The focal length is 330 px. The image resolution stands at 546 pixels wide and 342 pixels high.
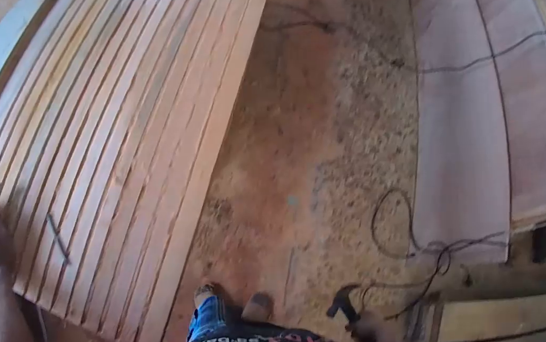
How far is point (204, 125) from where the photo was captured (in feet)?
1.819

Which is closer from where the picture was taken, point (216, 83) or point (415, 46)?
point (216, 83)

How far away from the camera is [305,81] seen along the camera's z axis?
1.571 metres

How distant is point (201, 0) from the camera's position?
618 millimetres

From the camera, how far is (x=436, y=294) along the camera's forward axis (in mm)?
1298

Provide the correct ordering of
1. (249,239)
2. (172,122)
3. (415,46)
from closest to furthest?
1. (172,122)
2. (249,239)
3. (415,46)

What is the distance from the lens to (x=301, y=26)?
1.712m

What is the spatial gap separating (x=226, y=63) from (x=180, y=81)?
0.094 m

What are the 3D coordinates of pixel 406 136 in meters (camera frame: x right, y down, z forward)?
(0.655, -0.151, 1.489)

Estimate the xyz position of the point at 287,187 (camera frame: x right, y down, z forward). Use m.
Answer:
(0.065, 0.071, 1.444)

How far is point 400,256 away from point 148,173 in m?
1.175

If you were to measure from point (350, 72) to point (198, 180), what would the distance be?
4.136 ft

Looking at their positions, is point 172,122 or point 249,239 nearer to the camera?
point 172,122

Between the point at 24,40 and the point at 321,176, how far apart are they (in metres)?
1.201

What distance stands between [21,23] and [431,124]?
5.339 ft

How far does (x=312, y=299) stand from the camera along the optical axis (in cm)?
124.4

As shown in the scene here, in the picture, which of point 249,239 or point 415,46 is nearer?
point 249,239

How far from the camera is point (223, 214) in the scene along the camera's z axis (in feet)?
4.592

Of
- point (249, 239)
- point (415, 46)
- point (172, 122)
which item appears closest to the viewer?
point (172, 122)

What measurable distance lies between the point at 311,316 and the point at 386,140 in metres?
0.847

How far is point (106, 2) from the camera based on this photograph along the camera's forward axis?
591mm

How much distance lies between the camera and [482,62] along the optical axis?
1184 mm

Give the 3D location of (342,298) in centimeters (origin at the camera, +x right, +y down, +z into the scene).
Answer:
(19.5, 34.2, 81.7)
